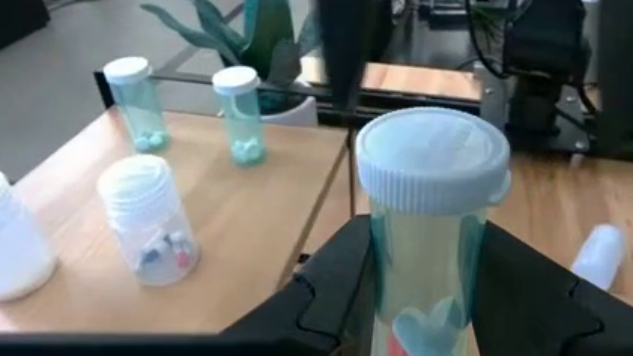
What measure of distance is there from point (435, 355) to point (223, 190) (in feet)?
0.759

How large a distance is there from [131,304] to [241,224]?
0.226 ft

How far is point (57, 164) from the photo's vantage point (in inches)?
14.17

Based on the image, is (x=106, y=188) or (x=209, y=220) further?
(x=209, y=220)

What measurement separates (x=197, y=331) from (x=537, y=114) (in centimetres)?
45.3

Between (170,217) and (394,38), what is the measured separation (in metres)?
2.458

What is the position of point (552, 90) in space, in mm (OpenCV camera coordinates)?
(267, -99, 517)

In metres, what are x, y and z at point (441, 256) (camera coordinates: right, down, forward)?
(0.023, 0.014, 0.089)

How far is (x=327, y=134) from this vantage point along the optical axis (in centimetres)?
35.6

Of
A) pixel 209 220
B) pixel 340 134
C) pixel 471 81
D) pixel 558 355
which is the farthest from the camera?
pixel 471 81

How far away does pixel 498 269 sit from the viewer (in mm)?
80

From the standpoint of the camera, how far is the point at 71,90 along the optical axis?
2631mm

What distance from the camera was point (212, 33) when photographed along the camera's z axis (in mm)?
496

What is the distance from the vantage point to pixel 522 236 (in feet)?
1.492

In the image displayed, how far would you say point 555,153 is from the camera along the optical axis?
1.751ft

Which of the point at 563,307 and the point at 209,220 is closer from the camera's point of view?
the point at 563,307

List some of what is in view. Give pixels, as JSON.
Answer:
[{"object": "clear greenish bottle", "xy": [429, 256]}]

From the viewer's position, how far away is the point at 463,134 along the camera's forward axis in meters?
0.090
